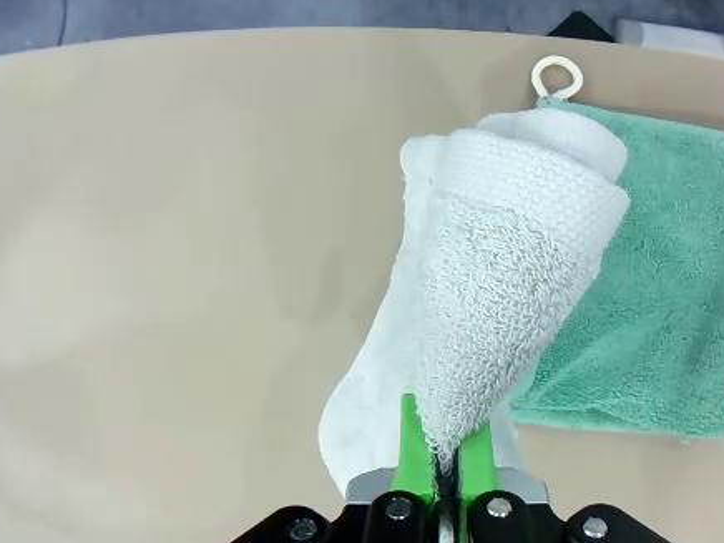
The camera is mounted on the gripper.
Is the spot at 45,213 at a shallower depth than the spot at 631,311? Write 1 for yes and 0 for no.
0

Give me the range from the camera to the spot at 5,409.
48.9 cm.

Which of the spot at 188,397 and the spot at 587,357 is at the greater distance from the camera?
The spot at 188,397.

distance from camera to the spot at 676,304?
31.3 cm.

Looking at this photo, what's the depth of the spot at 709,132?
29.8 cm.

What distance separates the spot at 709,132 from the spot at 631,311?
11.5 cm.

In the actual world, the spot at 676,304 is how far from the spot at 5,409?
55.7 cm.

